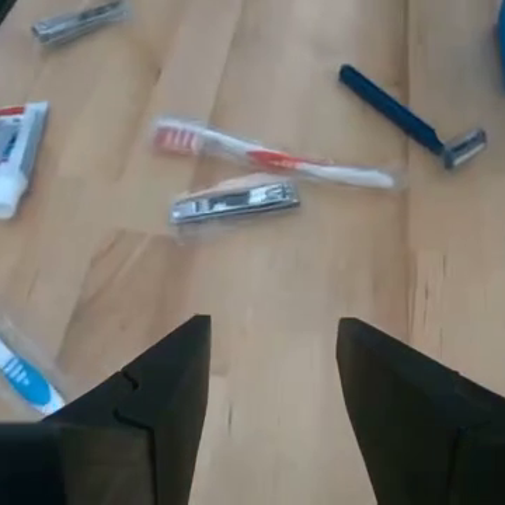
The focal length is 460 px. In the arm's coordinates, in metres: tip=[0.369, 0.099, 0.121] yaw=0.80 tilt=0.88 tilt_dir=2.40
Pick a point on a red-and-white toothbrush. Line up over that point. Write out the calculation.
Red-and-white toothbrush: pixel (272, 159)
Going straight down, the gripper lands at: (269, 426)
Error right in the picture ≈ 0.007 m
Error up in the picture ≈ 0.164 m
Picture right, in the arm's axes = (cos(yaw), sin(yaw)) = (cos(0.80), sin(0.80)) = (0.697, 0.717)
Picture up, in the arm's axes = (-sin(yaw), cos(yaw)) = (-0.717, 0.697)
Move = error right * picture right + error up * picture up = 0.007 * (0.697, 0.717) + 0.164 * (-0.717, 0.697) = (-0.113, 0.119) m
Target = tip + move = (0.369, 0.099) + (-0.113, 0.119) = (0.256, 0.218) m
Length of the move = sqrt((-0.113)^2 + 0.119^2) = 0.164 m
Lined up to begin with (within 0.02 m)? 0.164 >= 0.02, so no
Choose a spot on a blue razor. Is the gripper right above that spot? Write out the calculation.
Blue razor: pixel (411, 119)
Going straight down, the gripper lands at: (269, 426)
Error right in the picture ≈ 0.100 m
Error up in the picture ≈ 0.192 m
Picture right, in the arm's axes = (cos(yaw), sin(yaw)) = (cos(0.80), sin(0.80)) = (0.697, 0.717)
Picture up, in the arm's axes = (-sin(yaw), cos(yaw)) = (-0.717, 0.697)
Move = error right * picture right + error up * picture up = 0.100 * (0.697, 0.717) + 0.192 * (-0.717, 0.697) = (-0.068, 0.206) m
Target = tip + move = (0.369, 0.099) + (-0.068, 0.206) = (0.301, 0.305) m
Length of the move = sqrt((-0.068)^2 + 0.206^2) = 0.217 m
Lined up (within 0.02 m)? 0.217 >= 0.02, so no
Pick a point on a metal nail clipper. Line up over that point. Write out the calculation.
Metal nail clipper: pixel (233, 206)
Going straight down, the gripper lands at: (269, 426)
Error right in the picture ≈ -0.019 m
Error up in the picture ≈ 0.124 m
Picture right, in the arm's axes = (cos(yaw), sin(yaw)) = (cos(0.80), sin(0.80)) = (0.697, 0.717)
Picture up, in the arm's axes = (-sin(yaw), cos(yaw)) = (-0.717, 0.697)
Move = error right * picture right + error up * picture up = -0.019 * (0.697, 0.717) + 0.124 * (-0.717, 0.697) = (-0.102, 0.073) m
Target = tip + move = (0.369, 0.099) + (-0.102, 0.073) = (0.267, 0.172) m
Length of the move = sqrt((-0.102)^2 + 0.073^2) = 0.125 m
Lined up to begin with (within 0.02 m)? 0.125 >= 0.02, so no
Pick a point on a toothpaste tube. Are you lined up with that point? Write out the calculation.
Toothpaste tube: pixel (14, 155)
Going straight down, the gripper lands at: (269, 426)
Error right in the picture ≈ -0.159 m
Error up in the picture ≈ 0.162 m
Picture right, in the arm's axes = (cos(yaw), sin(yaw)) = (cos(0.80), sin(0.80)) = (0.697, 0.717)
Picture up, in the arm's axes = (-sin(yaw), cos(yaw)) = (-0.717, 0.697)
Move = error right * picture right + error up * picture up = -0.159 * (0.697, 0.717) + 0.162 * (-0.717, 0.697) = (-0.227, -0.001) m
Target = tip + move = (0.369, 0.099) + (-0.227, -0.001) = (0.142, 0.098) m
Length of the move = sqrt((-0.227)^2 + (-0.001)^2) = 0.227 m
Lined up (within 0.02 m)? 0.227 >= 0.02, so no
